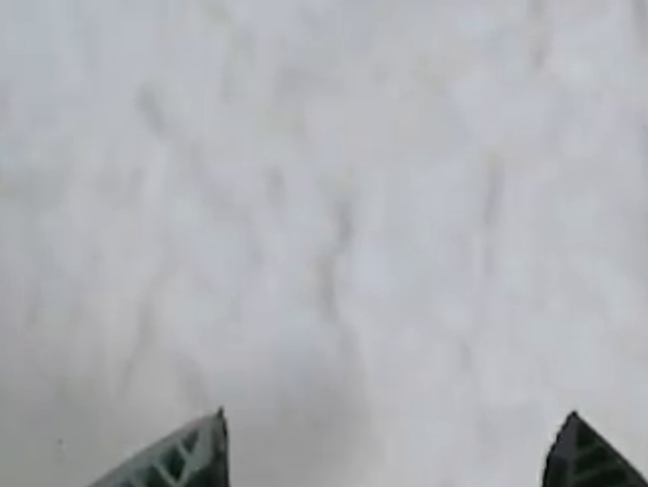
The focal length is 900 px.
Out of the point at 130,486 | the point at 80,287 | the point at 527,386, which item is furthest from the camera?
the point at 80,287

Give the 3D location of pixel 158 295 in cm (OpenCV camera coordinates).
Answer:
(-3.6, 1.1, 19.3)

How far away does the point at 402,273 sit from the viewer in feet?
0.611

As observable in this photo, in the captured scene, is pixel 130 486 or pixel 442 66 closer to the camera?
pixel 130 486

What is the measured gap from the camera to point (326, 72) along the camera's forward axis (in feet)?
0.669

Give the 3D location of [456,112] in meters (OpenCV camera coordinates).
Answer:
(0.028, -0.028, 0.196)

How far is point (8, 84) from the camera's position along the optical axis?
21.7 cm

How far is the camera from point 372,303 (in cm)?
18.5

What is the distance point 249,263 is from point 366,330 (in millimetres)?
30

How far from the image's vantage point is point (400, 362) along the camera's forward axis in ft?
0.591

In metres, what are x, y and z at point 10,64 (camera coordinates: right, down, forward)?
(-0.077, -0.044, 0.219)

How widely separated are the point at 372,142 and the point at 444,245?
28 millimetres

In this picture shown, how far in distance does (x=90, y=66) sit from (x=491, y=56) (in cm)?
9.4

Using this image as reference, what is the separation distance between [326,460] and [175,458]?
0.222ft

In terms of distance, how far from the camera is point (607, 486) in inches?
4.27

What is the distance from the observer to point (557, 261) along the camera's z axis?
182 millimetres

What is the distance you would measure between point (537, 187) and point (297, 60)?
61 mm

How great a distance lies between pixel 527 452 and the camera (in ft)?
0.561

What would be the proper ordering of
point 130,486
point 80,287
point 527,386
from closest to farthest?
point 130,486
point 527,386
point 80,287

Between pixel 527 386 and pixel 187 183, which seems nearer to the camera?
pixel 527 386

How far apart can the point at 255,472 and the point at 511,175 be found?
8.0 centimetres

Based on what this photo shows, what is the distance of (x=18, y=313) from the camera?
0.197 m

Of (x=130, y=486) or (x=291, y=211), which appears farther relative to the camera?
(x=291, y=211)
